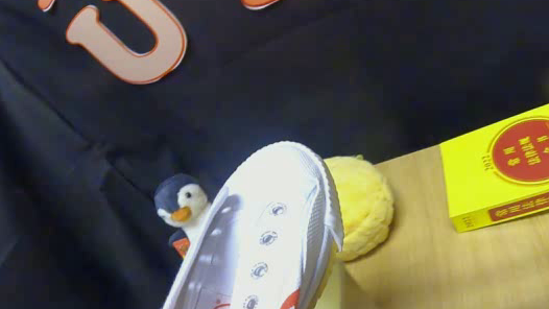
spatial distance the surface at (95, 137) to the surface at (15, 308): 0.642 meters
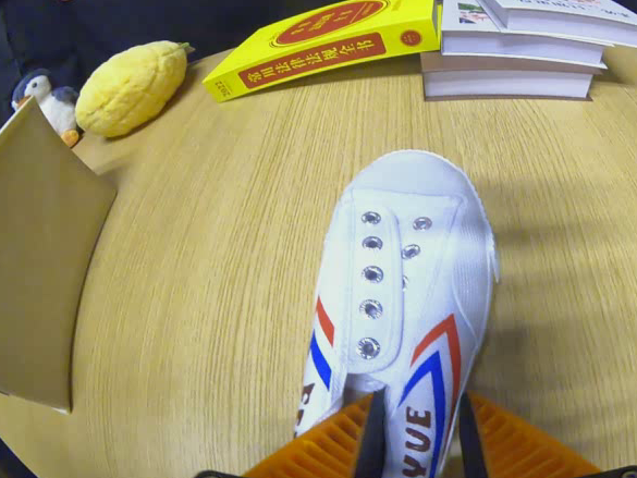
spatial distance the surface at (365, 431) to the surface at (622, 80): 0.450 meters
